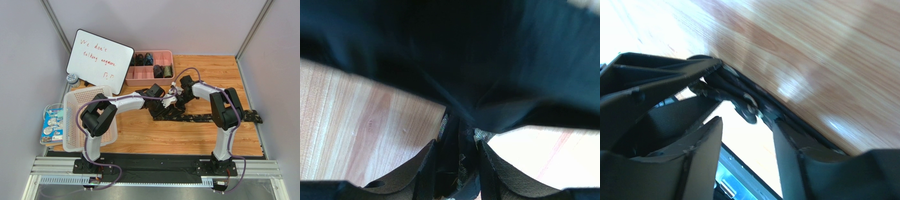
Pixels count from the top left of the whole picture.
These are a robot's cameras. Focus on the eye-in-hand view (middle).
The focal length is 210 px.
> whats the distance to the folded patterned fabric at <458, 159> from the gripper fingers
0.019 metres.
